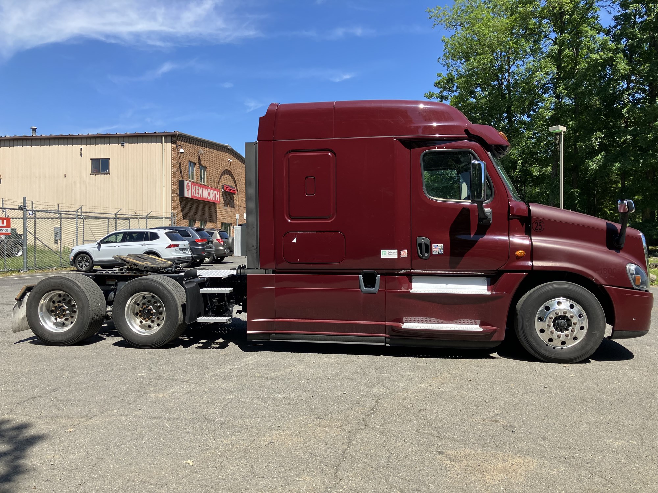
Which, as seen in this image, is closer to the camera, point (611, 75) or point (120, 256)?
point (120, 256)

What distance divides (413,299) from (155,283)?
323 centimetres

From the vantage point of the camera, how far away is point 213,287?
6543mm

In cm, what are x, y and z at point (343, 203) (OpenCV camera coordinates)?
(17, -50, 551)

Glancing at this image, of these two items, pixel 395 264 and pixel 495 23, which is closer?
pixel 395 264

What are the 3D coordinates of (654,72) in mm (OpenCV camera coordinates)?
(14667, -7855, 21406)

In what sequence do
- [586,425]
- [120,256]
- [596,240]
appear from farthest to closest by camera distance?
1. [120,256]
2. [596,240]
3. [586,425]

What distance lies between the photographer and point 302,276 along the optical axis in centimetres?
566

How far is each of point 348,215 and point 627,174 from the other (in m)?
25.2

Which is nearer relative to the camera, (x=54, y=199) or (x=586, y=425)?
(x=586, y=425)

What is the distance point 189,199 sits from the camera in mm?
32906

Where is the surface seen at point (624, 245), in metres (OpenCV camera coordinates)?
(3.32, -0.01, 5.34)

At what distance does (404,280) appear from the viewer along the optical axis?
18.0ft

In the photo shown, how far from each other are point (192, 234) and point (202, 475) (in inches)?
653

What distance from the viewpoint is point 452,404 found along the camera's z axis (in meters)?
4.09

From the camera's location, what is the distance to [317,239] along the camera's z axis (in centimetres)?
557

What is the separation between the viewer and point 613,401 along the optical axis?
13.6ft

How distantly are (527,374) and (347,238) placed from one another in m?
2.40

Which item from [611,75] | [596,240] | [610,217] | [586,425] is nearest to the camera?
[586,425]

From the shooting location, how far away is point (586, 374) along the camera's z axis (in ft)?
16.2

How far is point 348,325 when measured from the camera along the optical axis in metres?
5.54

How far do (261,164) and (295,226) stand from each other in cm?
85

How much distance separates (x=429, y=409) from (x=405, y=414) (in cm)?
25
